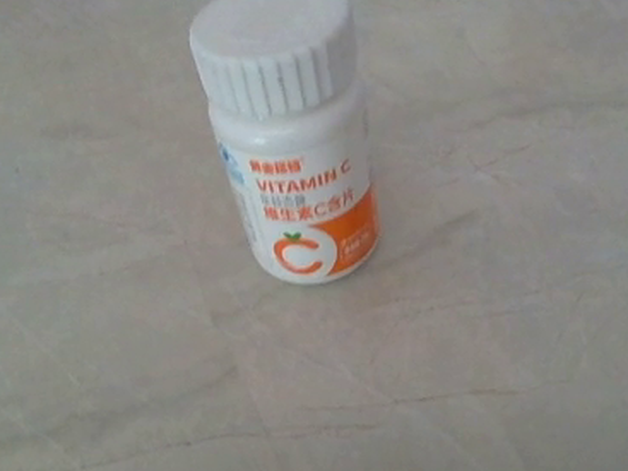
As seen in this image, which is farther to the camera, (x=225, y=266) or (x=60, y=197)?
(x=60, y=197)

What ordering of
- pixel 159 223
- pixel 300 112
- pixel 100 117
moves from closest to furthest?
pixel 300 112 < pixel 159 223 < pixel 100 117

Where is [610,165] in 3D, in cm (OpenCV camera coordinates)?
(10.4, -2.4, 23.8)

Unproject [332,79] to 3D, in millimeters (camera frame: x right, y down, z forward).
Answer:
(5, -38, 171)

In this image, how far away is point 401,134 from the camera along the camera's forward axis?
266mm

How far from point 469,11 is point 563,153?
106 millimetres

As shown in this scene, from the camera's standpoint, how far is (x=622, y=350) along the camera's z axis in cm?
18.6

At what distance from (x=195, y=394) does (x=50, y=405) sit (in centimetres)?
4.6

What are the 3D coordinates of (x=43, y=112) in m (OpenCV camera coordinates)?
(-0.125, -0.056, 0.317)

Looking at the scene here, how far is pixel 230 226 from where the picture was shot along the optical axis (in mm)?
245

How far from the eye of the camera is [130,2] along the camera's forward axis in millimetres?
378

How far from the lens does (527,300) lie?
0.665 feet

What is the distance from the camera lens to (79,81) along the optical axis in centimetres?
33.0

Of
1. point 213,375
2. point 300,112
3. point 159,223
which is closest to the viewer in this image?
point 300,112

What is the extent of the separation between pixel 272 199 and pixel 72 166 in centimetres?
12.8

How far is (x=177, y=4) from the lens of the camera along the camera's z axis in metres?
0.368

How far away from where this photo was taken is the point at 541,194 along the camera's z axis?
0.233 meters

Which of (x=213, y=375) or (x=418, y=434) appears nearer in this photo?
(x=418, y=434)

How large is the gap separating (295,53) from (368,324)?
84 millimetres

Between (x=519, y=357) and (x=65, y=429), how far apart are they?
0.135m

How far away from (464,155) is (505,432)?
0.113m

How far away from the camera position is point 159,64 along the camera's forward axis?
329 millimetres

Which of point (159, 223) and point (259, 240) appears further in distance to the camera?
point (159, 223)
